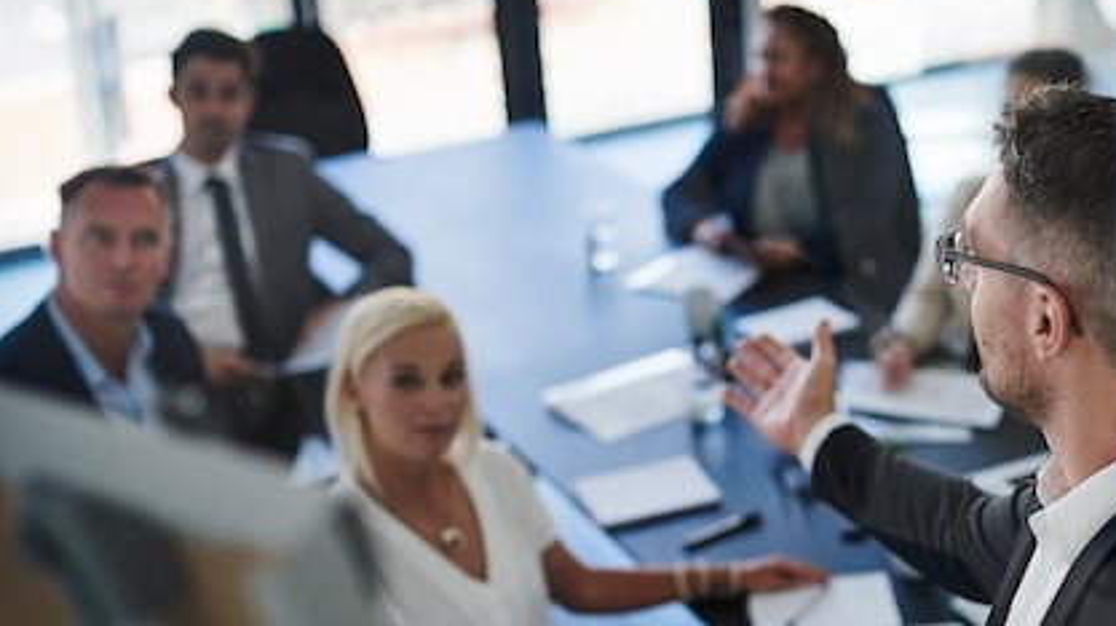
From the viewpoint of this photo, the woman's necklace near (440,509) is 254.5 cm away.
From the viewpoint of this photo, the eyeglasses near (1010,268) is 222.7 cm away.
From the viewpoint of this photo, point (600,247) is 520.0 cm away.
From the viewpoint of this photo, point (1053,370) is 224.1 cm away.
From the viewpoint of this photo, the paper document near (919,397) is 426.4 cm away.
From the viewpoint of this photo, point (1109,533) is 222.6 cm away.
